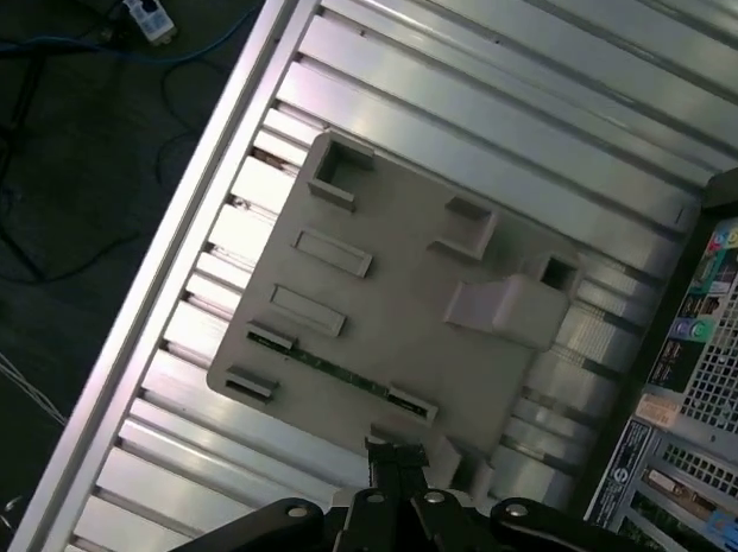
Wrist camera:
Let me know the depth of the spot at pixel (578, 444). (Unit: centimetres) approximately 35.6cm
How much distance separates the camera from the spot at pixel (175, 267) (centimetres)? approximately 34.8cm
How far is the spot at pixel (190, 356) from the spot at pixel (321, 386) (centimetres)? approximately 10.1cm
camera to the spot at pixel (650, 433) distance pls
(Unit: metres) approximately 0.336m
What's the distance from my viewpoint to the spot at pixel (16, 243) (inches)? approximately 44.8in
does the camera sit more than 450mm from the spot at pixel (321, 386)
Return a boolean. false
